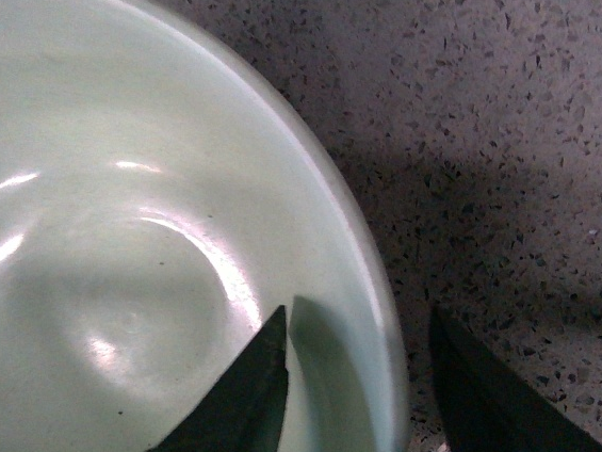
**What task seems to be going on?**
The gripper seems to be reaching for the rim of a dish, perhaps to pick it up.

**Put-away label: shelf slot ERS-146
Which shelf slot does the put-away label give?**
The label gives shelf slot ERS-146.

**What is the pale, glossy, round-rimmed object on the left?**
It looks like a shallow bowl or plate.

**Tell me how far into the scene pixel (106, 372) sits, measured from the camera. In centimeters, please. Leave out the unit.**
12.0

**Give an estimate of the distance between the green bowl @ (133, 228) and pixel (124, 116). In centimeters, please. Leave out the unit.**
3.2

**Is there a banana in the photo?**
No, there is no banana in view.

